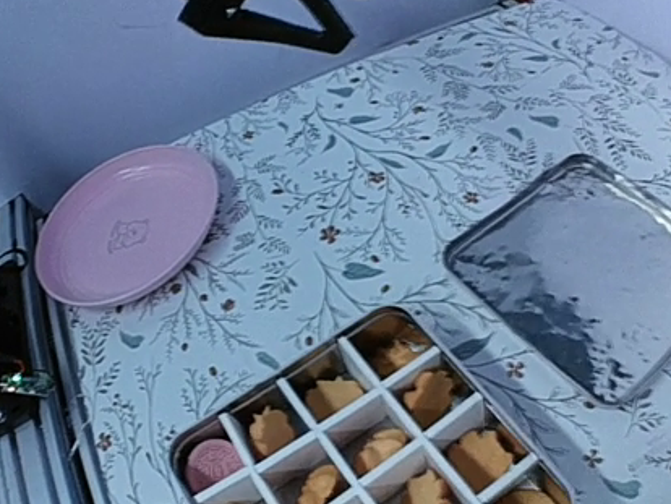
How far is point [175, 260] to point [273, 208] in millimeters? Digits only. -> 100
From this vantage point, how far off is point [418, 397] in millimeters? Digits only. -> 321
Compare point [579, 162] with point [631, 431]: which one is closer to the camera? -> point [631, 431]
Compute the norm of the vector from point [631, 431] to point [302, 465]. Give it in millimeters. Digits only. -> 216
